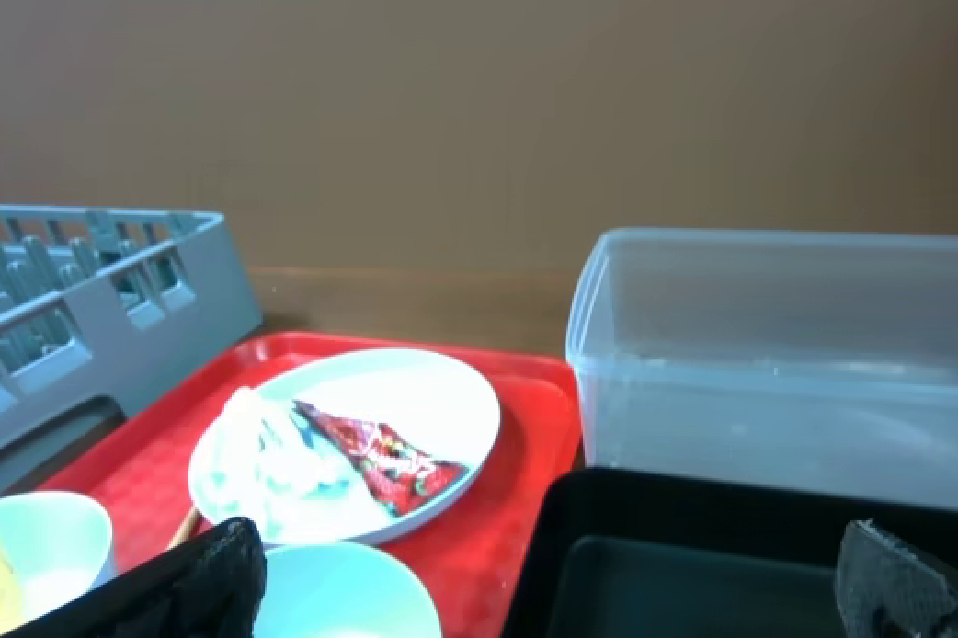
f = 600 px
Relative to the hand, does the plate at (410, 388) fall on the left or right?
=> Left, I think.
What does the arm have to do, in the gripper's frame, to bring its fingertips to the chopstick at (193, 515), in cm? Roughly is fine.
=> Move 20 cm left, 16 cm down and 19 cm forward.
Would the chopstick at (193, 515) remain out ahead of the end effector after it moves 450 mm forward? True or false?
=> false
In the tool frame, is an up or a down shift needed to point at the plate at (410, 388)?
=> To aim directly at the plate at (410, 388), the end effector must shift, in its own frame, down.
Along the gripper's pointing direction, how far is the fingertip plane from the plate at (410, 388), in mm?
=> About 301 mm along the axis.
